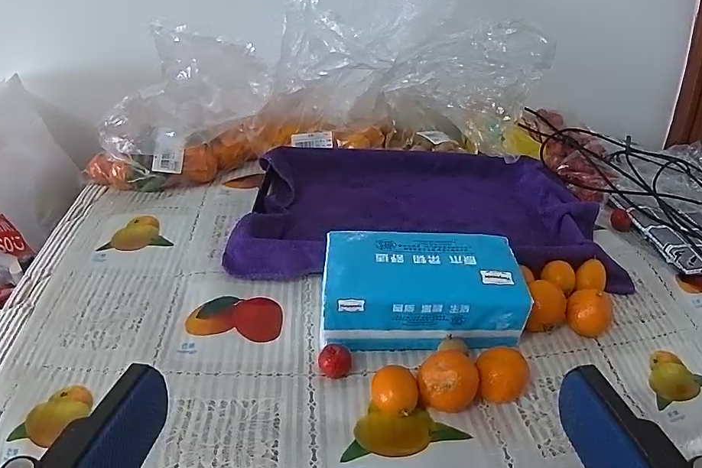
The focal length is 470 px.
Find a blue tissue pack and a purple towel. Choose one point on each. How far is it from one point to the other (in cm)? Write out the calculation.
Blue tissue pack: pixel (391, 288), depth ≈ 33.4 cm
Purple towel: pixel (315, 191), depth ≈ 54.8 cm
Difference across the image ≈ 11.8 cm
Depth difference = 54.8 − 33.4 = 21.4 cm
Total distance = √(difference across the image² + depth difference²) = √(11.8² + 21.4²) = 24.4 cm
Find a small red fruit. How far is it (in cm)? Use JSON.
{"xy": [336, 357], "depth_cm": 33.1}
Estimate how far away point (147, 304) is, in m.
0.387
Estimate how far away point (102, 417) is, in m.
0.080
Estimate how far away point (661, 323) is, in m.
0.385
